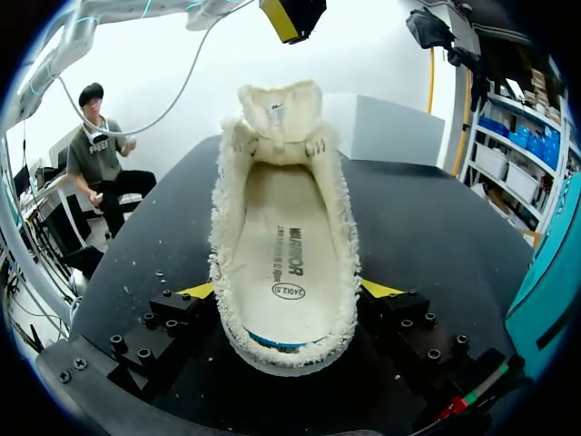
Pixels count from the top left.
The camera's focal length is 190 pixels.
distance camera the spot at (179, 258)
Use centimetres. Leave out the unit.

14.6

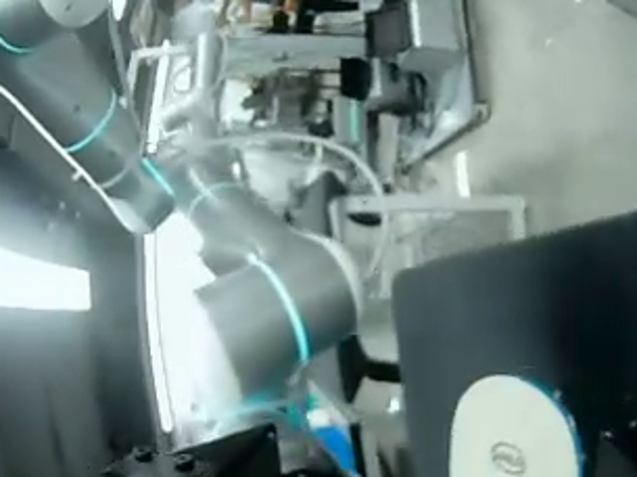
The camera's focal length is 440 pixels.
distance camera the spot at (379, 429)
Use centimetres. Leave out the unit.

132.8

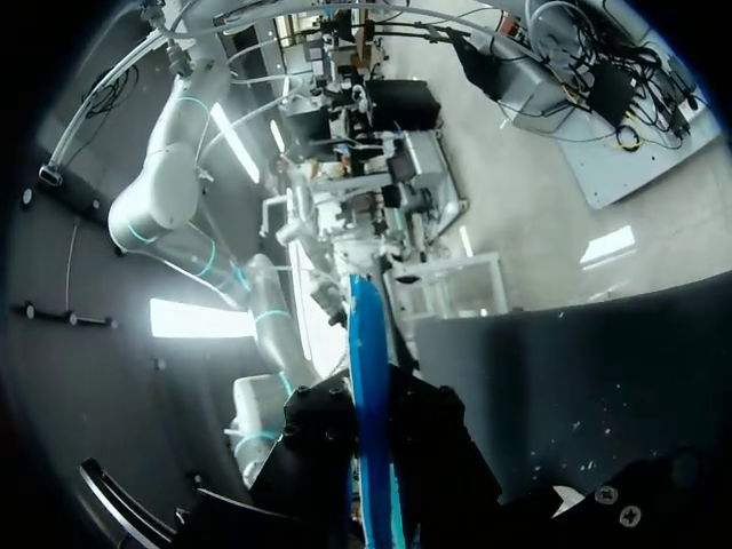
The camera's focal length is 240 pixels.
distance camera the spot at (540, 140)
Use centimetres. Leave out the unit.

72.2

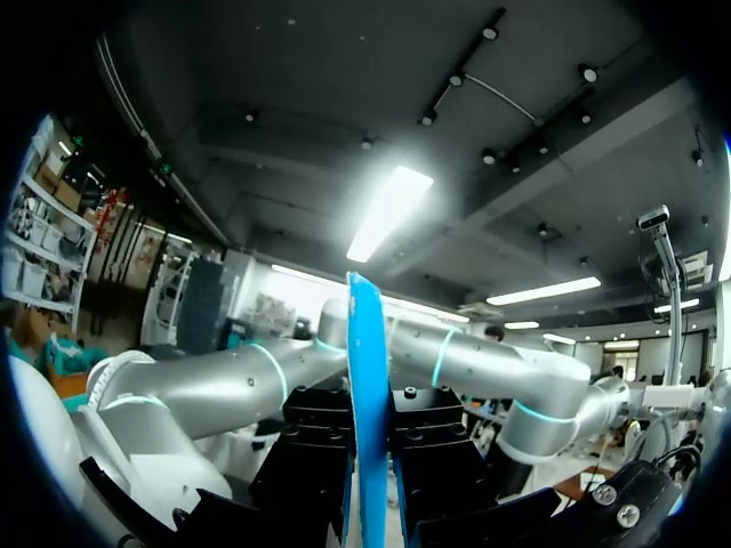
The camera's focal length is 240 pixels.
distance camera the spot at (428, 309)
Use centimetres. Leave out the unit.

531.1

